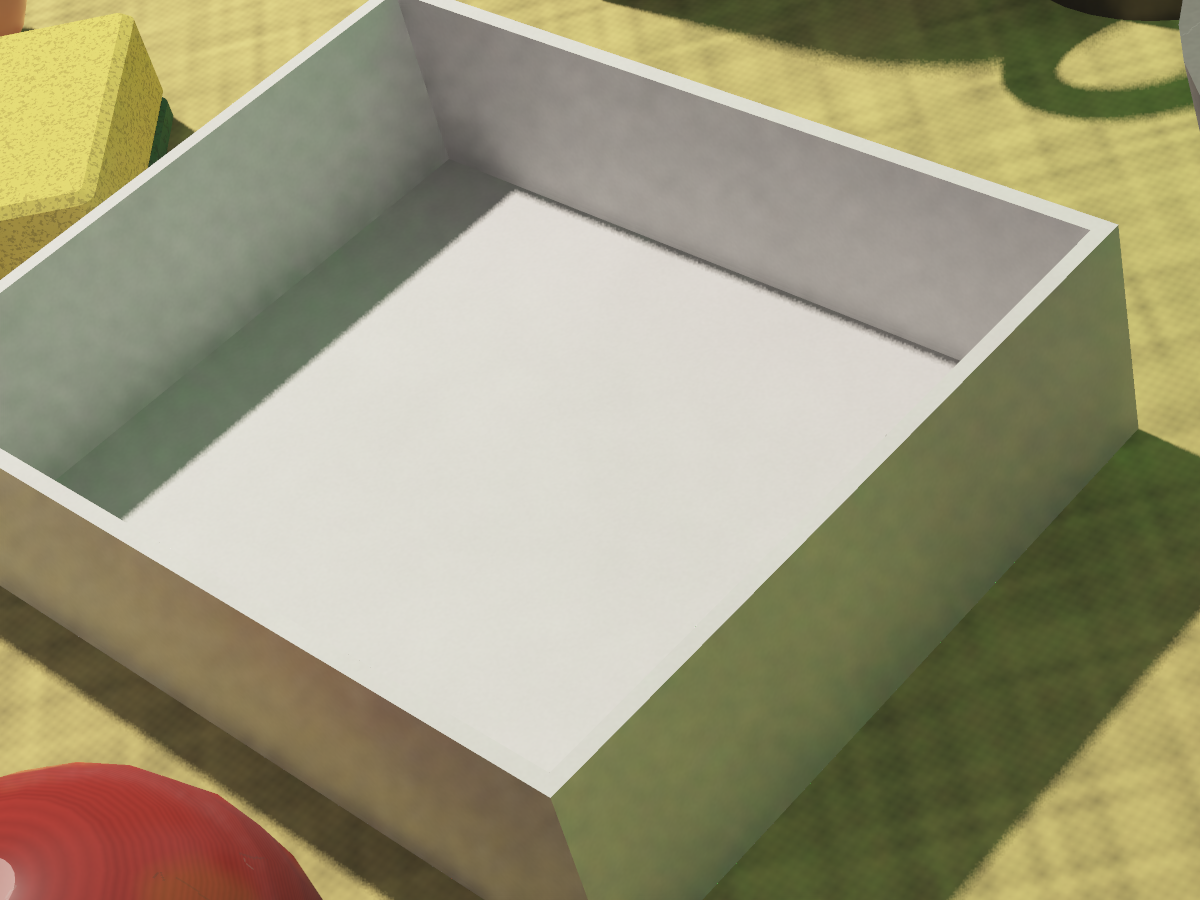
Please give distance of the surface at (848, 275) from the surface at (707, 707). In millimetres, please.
~119mm.
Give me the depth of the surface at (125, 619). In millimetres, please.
~415mm.
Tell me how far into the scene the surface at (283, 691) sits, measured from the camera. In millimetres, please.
~381mm.
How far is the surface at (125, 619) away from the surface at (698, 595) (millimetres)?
~96mm.
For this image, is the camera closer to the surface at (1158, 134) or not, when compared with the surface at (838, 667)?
No.
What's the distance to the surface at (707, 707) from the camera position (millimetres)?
~353mm.
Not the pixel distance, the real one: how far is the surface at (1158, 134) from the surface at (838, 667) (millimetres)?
~156mm.
